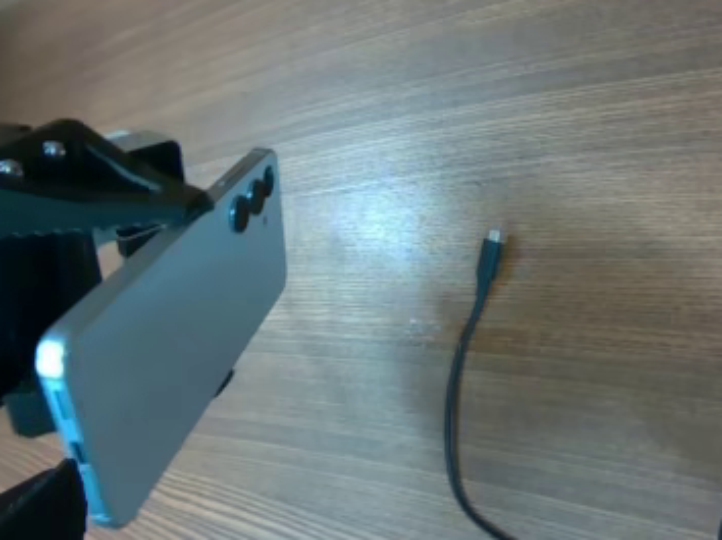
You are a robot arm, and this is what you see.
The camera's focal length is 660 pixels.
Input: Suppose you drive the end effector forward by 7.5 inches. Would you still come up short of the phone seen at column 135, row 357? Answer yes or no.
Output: no
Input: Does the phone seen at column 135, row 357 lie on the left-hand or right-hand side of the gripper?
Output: left
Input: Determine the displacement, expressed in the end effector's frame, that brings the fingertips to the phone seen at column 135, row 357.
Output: 3.1 inches left / 1.3 inches down / 3.5 inches forward
